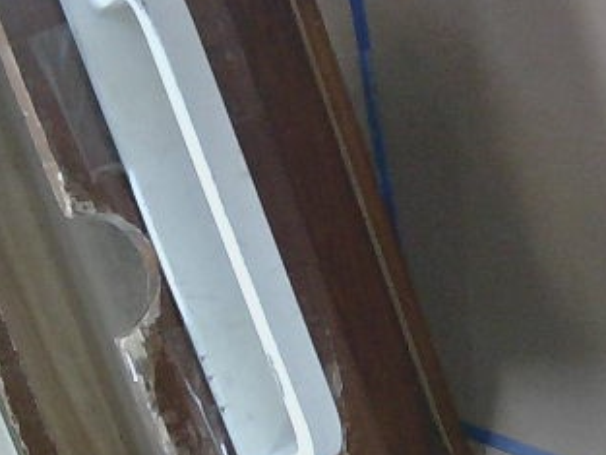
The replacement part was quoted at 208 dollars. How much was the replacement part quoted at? 208 dollars
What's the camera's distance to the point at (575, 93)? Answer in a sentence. Relative to the camera, the point at (575, 93) sits at a depth of 34.4 cm.
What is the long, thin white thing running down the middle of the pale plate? It looks like a pull handle.
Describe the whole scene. A pale plate with a long white handle is fixed to dark brown wood, and everything is tilted at an angle. On the left is a worn edge with a rounded notch, and on the right is a plain greyish-brown surface with strips of blue tape or similar blue lines.
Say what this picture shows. It shows a close, tilted view of a white handle on a pale plate against dark brown wood, beside a plain greyish-brown surface.
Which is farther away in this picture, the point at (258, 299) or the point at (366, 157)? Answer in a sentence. Of the point at (258, 299) and the point at (366, 157), the one with the larger depth is the point at (366, 157).
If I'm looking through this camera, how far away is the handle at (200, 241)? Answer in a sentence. The handle at (200, 241) has a depth from the camera of 29.1 cm.
